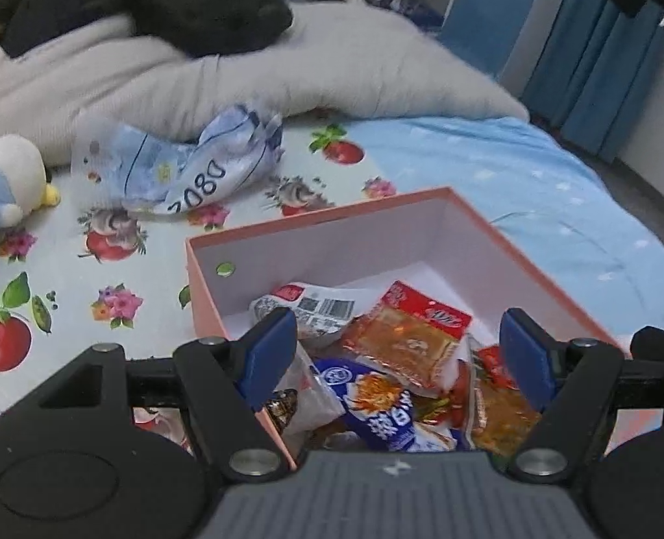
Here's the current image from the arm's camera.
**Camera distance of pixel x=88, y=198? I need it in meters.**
0.565 meters

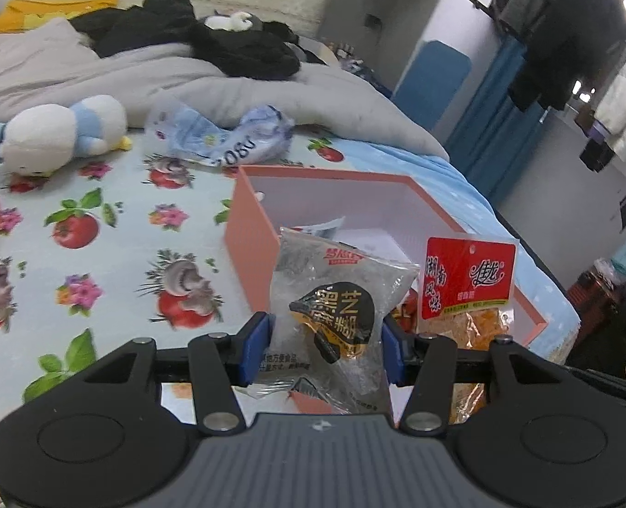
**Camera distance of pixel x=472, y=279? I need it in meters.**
0.212 meters

